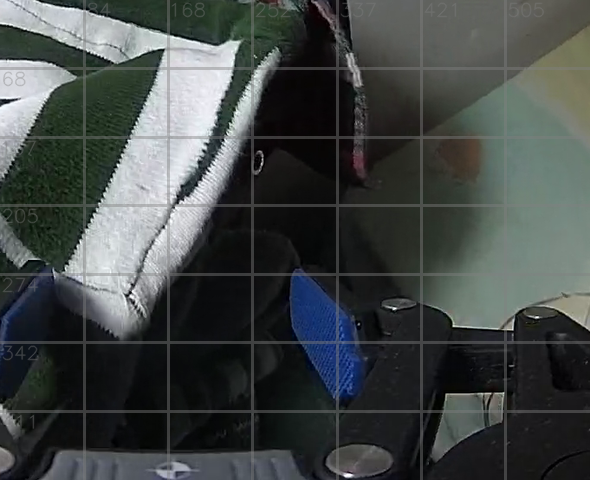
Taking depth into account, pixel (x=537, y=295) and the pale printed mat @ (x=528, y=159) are 106 millimeters apart.
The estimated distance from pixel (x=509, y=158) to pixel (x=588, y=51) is 133 millimeters.
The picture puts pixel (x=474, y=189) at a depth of 423 millimeters.
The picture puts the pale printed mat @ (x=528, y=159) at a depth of 426 millimeters.
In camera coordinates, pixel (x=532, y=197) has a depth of 409 millimeters.
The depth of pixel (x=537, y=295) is 368 millimeters.
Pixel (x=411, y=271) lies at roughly 399 millimeters from the camera.
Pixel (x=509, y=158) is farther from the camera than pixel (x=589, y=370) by 347 millimeters.
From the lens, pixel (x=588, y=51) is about 469 millimeters away.
